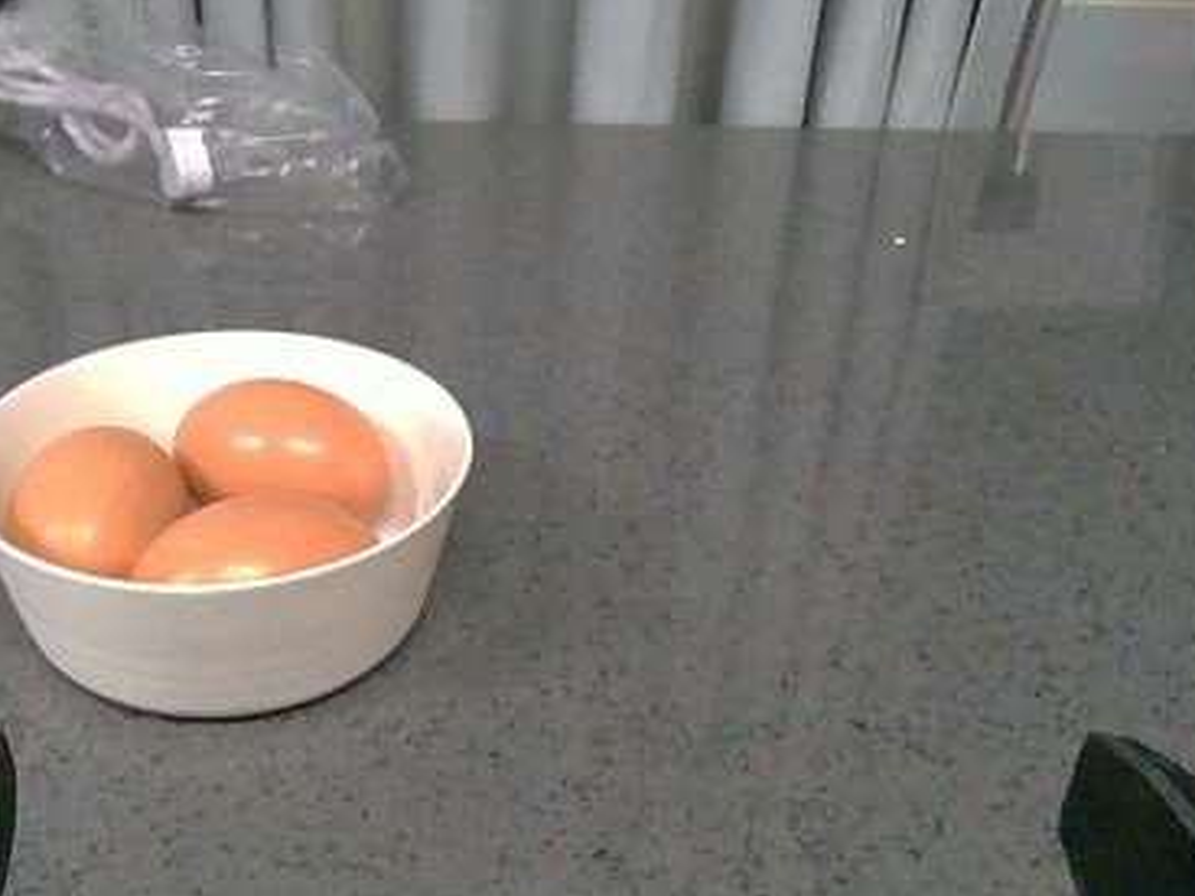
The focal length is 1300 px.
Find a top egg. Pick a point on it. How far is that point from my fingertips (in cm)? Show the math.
Where the fingertips would meet: pixel (514, 769), depth ≈ 10.0 cm
Top egg: pixel (268, 431), depth ≈ 32.9 cm
Forward = object depth − fingertip depth = 32.9 − 10.0 = 22.9 cm
Right of the fingertips ≈ -4.4 cm
Down from the fingertips ≈ -3.4 cm
Straight-line distance = √(forward² + right² + down²) = √(22.9² + (-4.4)² + (-3.4)²) = 23.6 cm
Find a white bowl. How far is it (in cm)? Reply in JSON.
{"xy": [232, 650], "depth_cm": 27.0}
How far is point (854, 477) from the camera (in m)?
0.389
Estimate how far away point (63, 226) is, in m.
0.568
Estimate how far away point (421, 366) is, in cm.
45.3
